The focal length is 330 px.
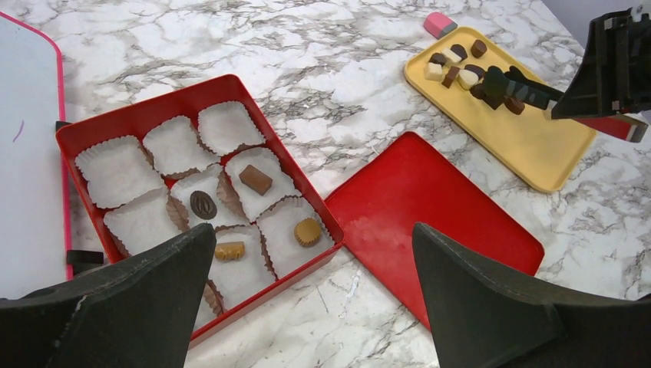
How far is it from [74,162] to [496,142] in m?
0.562

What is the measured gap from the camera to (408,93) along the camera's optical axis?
21.05 inches

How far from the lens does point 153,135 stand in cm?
38.6

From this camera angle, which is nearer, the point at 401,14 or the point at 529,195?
the point at 529,195

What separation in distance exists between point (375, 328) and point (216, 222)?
21.1 centimetres

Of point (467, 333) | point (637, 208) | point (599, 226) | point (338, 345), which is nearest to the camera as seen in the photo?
point (467, 333)

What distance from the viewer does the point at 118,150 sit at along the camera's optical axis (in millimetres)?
375

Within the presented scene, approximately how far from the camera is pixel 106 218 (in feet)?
1.127

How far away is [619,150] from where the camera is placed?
0.574 m

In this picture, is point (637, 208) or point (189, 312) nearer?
point (189, 312)

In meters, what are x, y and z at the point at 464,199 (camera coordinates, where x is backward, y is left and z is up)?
(-0.458, -0.187, -0.016)

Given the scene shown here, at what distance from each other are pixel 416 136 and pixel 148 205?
0.360 metres

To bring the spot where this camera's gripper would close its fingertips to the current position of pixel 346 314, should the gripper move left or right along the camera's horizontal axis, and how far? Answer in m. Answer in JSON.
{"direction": "right", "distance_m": 0.027}

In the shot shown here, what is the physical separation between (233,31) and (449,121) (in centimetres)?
36.9

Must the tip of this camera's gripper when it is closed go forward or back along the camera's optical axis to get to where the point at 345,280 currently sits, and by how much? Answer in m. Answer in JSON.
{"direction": "forward", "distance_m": 0.228}

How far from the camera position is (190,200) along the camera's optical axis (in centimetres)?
37.1

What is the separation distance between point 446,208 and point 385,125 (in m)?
0.149

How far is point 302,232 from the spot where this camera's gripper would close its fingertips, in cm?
22.6

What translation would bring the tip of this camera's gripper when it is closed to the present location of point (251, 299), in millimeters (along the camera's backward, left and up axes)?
(-142, 61, -79)

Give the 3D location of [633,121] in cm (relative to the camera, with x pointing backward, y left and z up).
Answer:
(-35.8, -33.2, 7.2)

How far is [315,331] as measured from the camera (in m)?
0.347

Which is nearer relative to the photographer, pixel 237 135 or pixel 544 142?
pixel 237 135

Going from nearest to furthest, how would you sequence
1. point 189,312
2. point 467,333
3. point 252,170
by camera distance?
point 467,333, point 189,312, point 252,170

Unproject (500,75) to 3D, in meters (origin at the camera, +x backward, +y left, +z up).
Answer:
(-0.486, -0.252, 0.166)

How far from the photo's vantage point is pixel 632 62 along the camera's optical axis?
1.036 ft

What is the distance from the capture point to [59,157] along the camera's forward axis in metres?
0.345

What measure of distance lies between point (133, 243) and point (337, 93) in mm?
337
